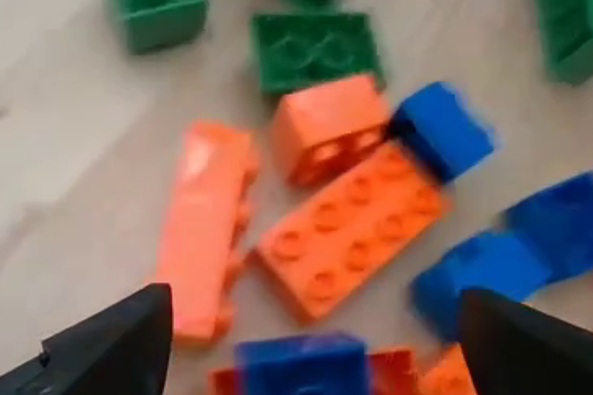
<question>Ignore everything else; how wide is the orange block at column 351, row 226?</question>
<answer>Around 3.2 cm.</answer>
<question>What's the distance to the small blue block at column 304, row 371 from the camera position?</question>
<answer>Around 13.7 cm.</answer>
